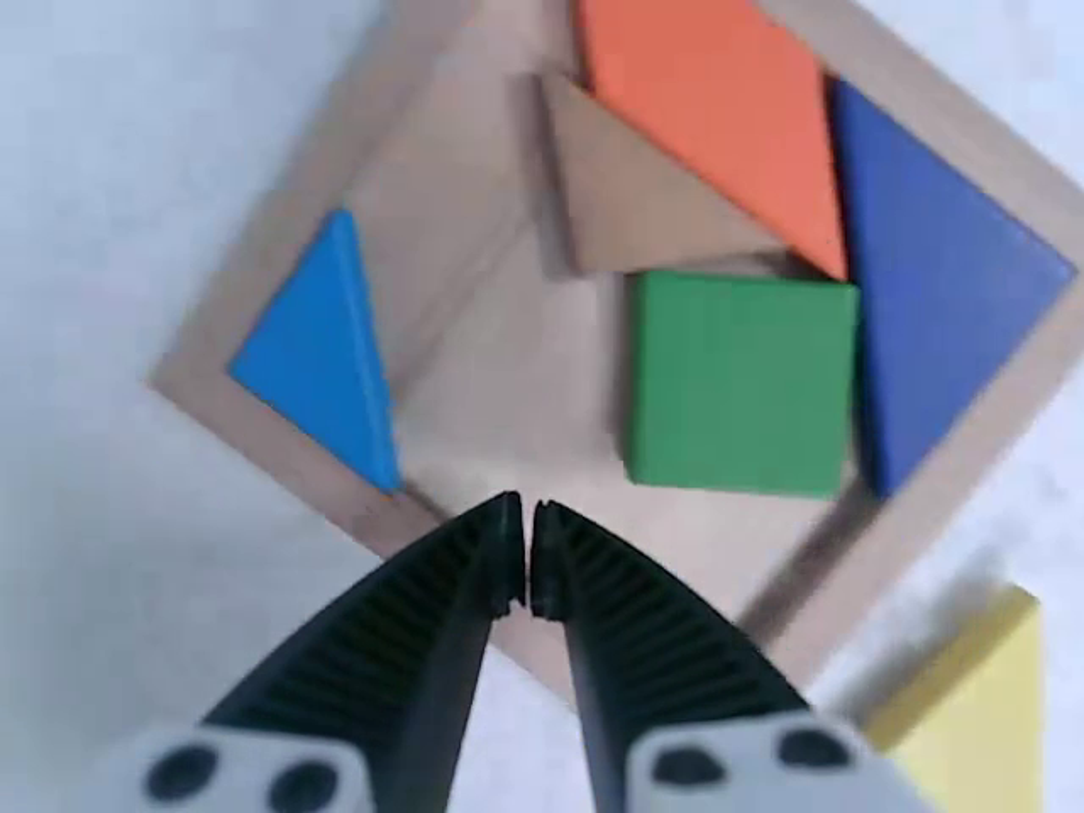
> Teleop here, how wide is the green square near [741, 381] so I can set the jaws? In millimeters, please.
Measured across, the green square near [741, 381] comes to 37 mm.
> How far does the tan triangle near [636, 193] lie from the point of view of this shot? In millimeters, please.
The z-distance from the camera to the tan triangle near [636, 193] is 124 mm.
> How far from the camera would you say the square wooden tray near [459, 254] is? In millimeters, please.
The photo places the square wooden tray near [459, 254] at a depth of 132 mm.
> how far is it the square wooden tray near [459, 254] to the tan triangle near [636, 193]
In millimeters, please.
Straight-line distance, the square wooden tray near [459, 254] to the tan triangle near [636, 193]: 32 mm.
